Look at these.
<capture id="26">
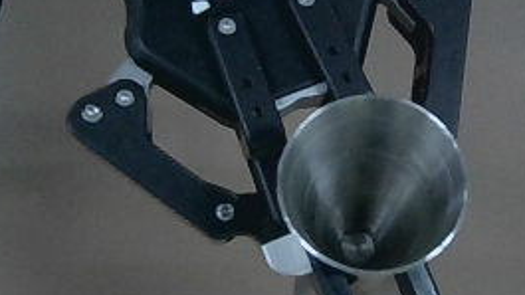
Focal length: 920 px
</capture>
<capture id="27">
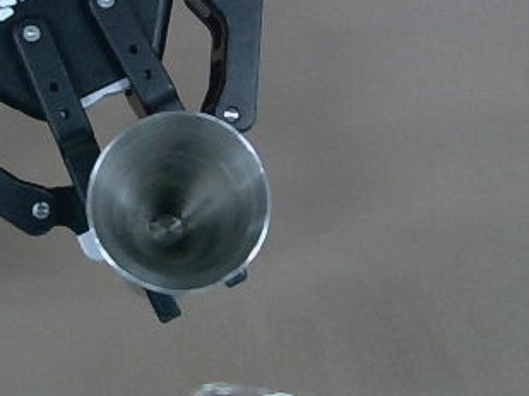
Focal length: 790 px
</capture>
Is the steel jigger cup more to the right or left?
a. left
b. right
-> a.
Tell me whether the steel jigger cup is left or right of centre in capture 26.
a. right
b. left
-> a.
